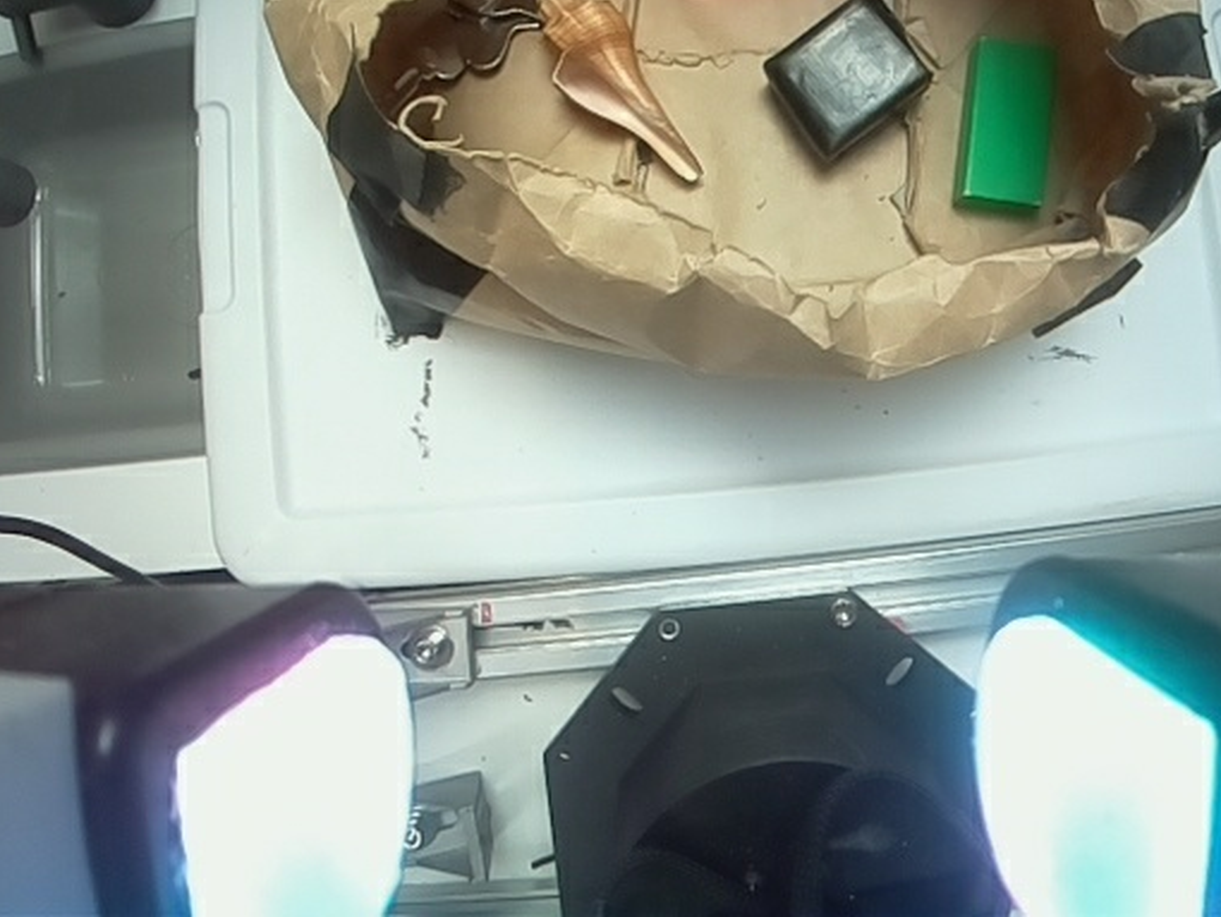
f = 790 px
Q: What would you say the width of the green block at (1009, 92) is?
A: 31 millimeters.
Q: What's the range from the camera to the green block at (1009, 92)?
A: 283 millimeters.
